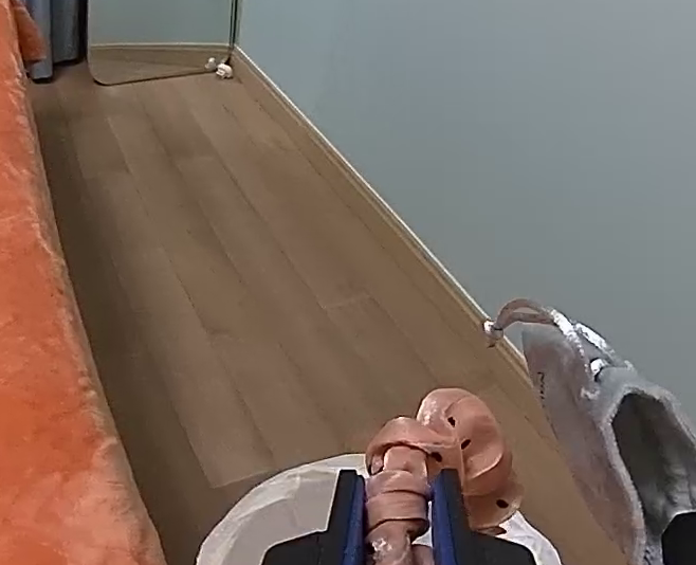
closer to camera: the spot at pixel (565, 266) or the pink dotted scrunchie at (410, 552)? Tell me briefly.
Looks like the pink dotted scrunchie at (410, 552).
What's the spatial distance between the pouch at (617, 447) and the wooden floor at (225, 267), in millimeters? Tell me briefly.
Best guess: 1269 mm.
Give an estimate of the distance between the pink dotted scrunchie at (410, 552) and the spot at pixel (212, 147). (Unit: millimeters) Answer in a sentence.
My estimate is 1708 mm.
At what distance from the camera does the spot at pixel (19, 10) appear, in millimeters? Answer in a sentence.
The spot at pixel (19, 10) sits about 1261 mm away.
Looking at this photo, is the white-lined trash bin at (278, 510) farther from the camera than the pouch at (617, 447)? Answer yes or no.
Yes.
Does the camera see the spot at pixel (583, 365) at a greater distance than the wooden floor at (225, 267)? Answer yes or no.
No.
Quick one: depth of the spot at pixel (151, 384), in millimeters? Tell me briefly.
Approximately 1103 mm.
